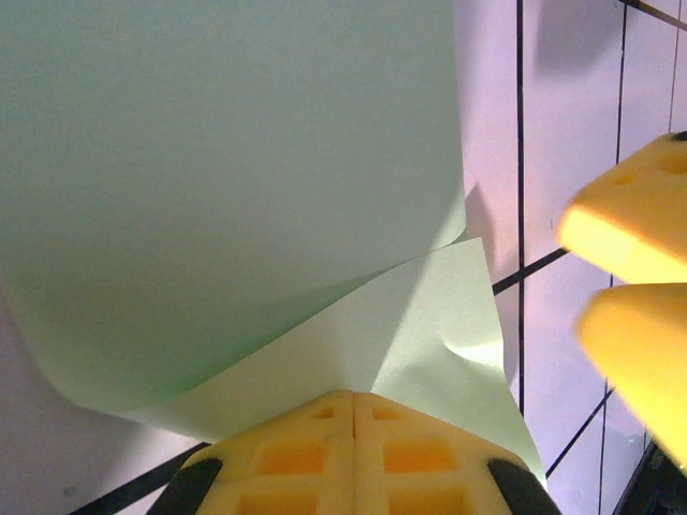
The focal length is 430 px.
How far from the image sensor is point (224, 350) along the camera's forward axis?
74 millimetres

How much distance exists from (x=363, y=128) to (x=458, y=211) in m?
0.042

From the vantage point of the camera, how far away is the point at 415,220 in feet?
0.346

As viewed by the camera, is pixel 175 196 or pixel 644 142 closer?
pixel 175 196

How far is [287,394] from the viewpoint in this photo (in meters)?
0.081

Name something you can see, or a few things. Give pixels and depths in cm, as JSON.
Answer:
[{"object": "sheet", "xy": [236, 161], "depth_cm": 7.2}]

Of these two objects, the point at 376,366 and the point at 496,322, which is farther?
the point at 496,322

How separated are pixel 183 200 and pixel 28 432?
3.8 centimetres

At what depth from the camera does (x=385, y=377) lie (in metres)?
0.101

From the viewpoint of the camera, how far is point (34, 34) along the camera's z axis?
5.2cm

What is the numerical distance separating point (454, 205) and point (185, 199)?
0.074 meters

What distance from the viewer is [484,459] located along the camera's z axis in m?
0.064

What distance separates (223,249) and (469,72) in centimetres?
8.4

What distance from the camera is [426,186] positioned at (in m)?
0.107

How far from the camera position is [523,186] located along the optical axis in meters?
0.141

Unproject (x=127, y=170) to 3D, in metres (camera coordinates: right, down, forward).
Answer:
(-0.031, -0.013, 0.061)

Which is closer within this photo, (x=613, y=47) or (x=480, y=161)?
(x=480, y=161)

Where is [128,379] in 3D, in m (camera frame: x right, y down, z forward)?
(-0.032, 0.018, 0.064)
